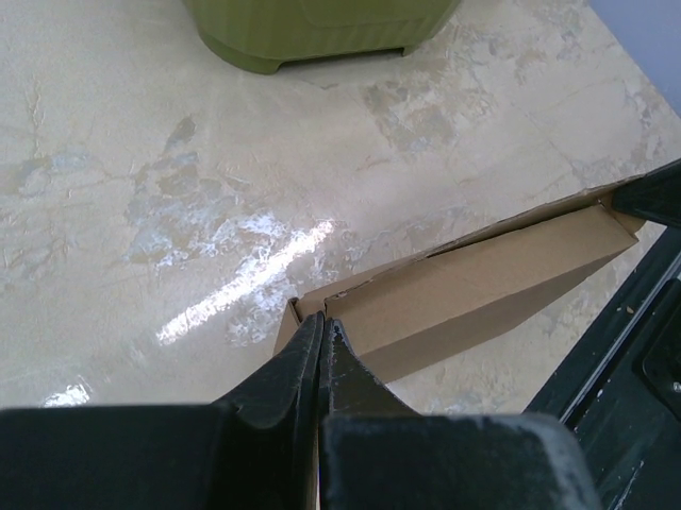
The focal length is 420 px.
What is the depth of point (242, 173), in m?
0.308
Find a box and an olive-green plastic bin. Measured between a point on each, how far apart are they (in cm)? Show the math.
Box: pixel (415, 310), depth ≈ 17.5 cm
Olive-green plastic bin: pixel (256, 34), depth ≈ 28.8 cm
Offset across the image ≈ 20.1 cm
Depth offset = 28.8 − 17.5 = 11.3 cm
Distance = √(offset across the image² + depth offset²) = √(20.1² + 11.3²) = 23.1 cm
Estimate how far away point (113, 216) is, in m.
0.270
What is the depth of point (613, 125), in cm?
47.3
